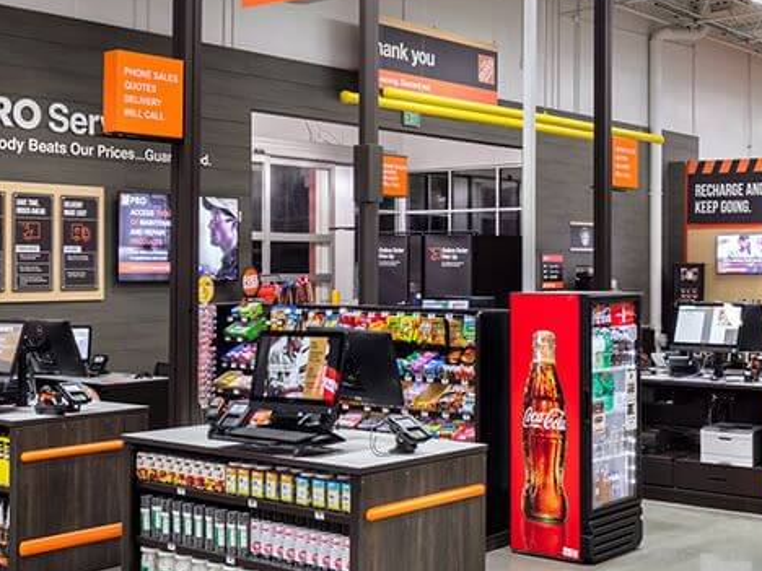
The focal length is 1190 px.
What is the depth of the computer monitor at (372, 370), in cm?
514.8
